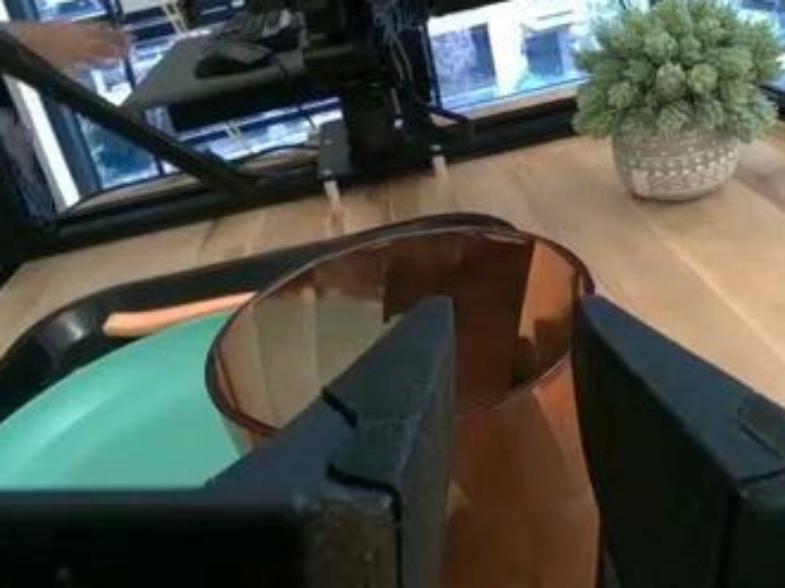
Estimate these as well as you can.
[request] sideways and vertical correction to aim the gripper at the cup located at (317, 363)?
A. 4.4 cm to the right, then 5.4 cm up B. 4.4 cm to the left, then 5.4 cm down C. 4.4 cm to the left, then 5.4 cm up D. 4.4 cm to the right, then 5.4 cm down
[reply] B.
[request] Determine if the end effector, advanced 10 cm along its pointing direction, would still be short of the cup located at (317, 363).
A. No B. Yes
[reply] A.
